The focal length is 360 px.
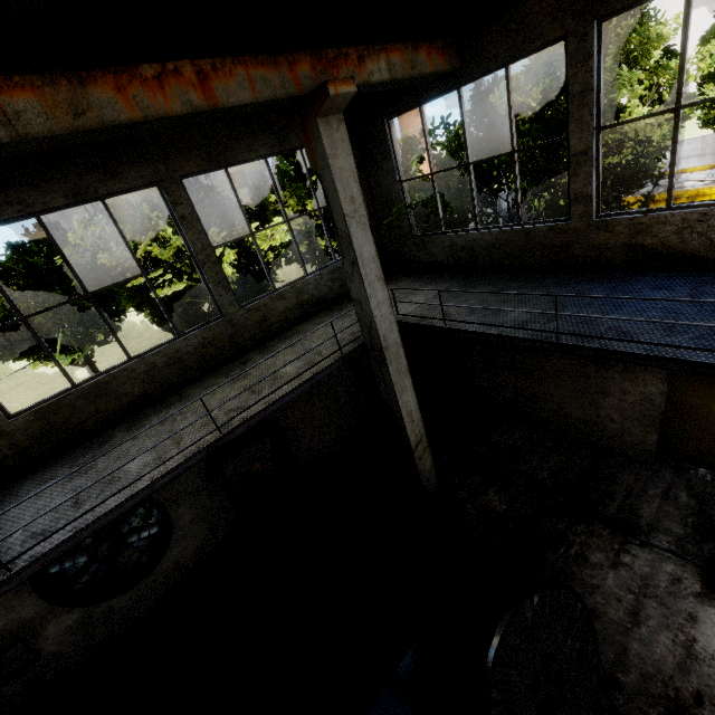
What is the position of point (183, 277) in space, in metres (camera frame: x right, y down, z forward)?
(-5.54, -2.55, 11.41)

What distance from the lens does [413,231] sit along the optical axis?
354 inches

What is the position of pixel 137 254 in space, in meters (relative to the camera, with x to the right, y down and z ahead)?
(-6.53, -3.08, 10.64)

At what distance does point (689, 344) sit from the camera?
401 cm

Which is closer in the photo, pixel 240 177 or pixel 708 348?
pixel 708 348

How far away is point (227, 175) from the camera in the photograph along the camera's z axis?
7.02m

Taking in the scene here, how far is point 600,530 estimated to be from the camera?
648 centimetres

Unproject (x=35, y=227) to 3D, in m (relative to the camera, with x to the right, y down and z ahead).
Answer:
(-15.24, -6.15, 16.91)

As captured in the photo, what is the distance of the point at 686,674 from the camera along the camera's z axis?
464 cm

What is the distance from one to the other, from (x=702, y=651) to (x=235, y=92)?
30.2 feet

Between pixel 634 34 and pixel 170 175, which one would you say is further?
pixel 634 34

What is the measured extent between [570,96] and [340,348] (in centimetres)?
524

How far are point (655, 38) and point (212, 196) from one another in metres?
14.1

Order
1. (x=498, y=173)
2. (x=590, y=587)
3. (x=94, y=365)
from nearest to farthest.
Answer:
(x=590, y=587), (x=498, y=173), (x=94, y=365)

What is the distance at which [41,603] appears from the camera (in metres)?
6.25

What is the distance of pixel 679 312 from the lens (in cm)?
460

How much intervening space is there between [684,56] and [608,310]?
319cm

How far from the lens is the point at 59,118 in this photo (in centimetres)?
319

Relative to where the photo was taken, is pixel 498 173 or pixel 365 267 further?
pixel 498 173

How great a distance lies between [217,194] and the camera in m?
13.4

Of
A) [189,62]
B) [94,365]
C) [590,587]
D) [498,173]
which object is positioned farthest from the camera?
[94,365]

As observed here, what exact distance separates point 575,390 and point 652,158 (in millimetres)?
6984

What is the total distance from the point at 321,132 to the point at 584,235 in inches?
186
